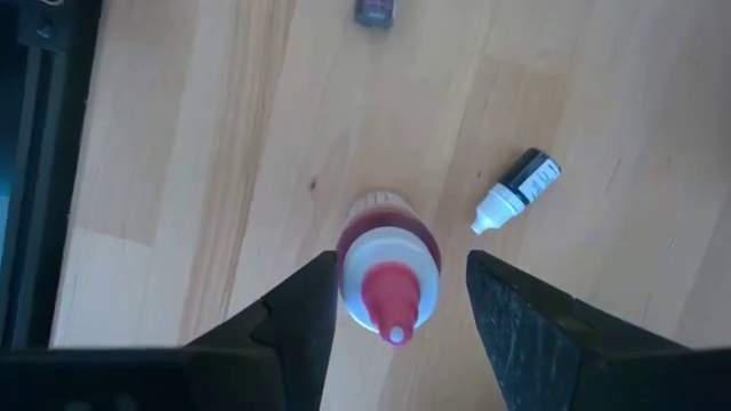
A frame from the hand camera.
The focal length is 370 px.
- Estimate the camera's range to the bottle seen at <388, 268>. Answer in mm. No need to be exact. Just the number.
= 95
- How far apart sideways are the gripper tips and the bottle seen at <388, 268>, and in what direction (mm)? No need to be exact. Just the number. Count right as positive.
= -4
